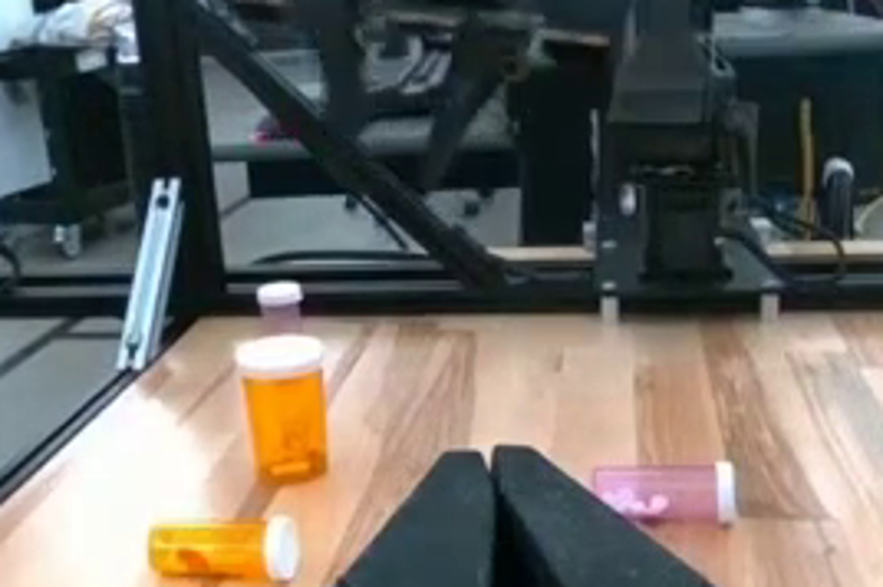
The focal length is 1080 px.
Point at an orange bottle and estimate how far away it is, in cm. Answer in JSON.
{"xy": [281, 357], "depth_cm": 55.3}
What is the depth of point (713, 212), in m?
0.739
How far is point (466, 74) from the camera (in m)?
0.458
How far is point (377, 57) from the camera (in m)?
0.576
